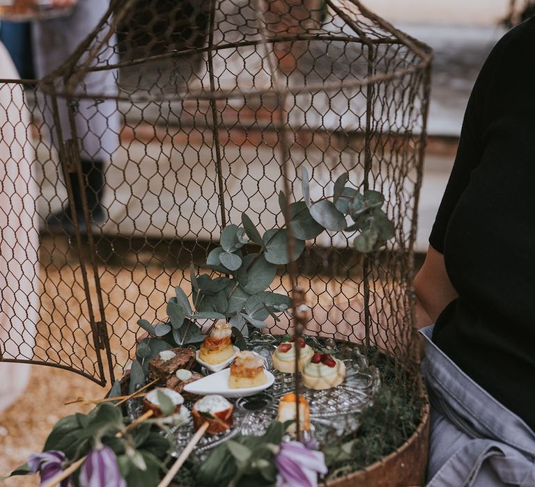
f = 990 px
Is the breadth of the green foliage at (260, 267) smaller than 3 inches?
No.
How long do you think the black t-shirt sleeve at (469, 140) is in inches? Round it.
11
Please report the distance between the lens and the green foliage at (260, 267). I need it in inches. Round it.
46
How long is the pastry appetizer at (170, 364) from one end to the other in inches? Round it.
2
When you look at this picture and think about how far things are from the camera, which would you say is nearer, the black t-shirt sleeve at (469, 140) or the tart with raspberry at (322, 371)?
tart with raspberry
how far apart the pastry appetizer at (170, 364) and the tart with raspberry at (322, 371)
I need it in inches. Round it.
7
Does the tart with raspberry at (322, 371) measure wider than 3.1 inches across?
No.
